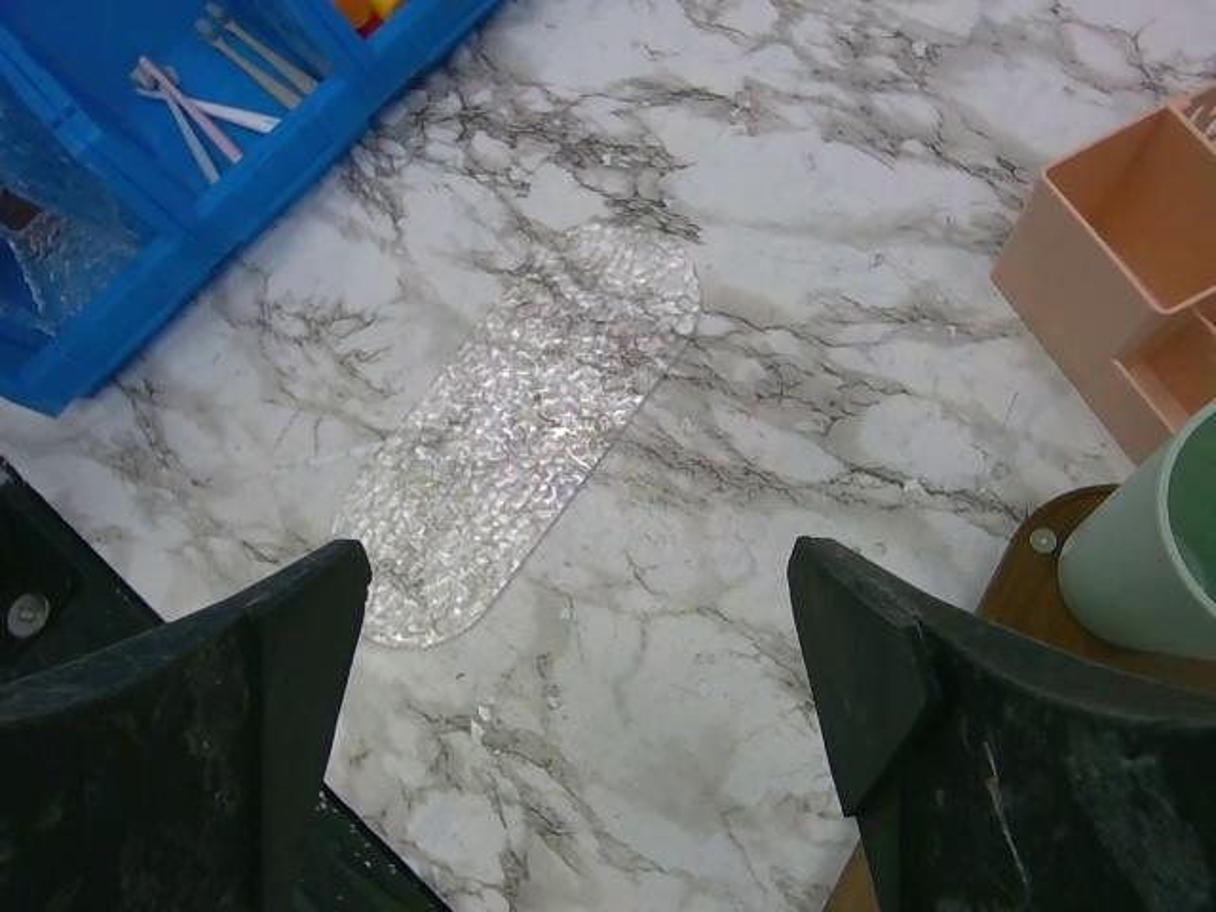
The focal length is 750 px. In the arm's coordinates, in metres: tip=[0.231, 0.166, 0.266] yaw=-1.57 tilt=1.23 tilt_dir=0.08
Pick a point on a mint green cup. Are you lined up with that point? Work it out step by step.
Mint green cup: pixel (1150, 551)
Spot straight below the gripper: (698, 654)
Error right in the picture ~ 0.152 m
Error up in the picture ~ 0.015 m
Picture right, in the arm's axes = (cos(yaw), sin(yaw)) = (cos(-1.57), sin(-1.57)) = (0.001, -1.000)
Picture up, in the arm's axes = (-sin(yaw), cos(yaw)) = (1.000, 0.001)
Move = error right * picture right + error up * picture up = 0.152 * (0.001, -1.000) + 0.015 * (1.000, 0.001) = (0.015, -0.152) m
Goal = tip + move = (0.231, 0.166) + (0.015, -0.152) = (0.246, 0.014) m
Length of the move = sqrt(0.015**2 + (-0.152)**2) = 0.153 m
Lined up (within 0.02 m)? 0.153 >= 0.02, so no
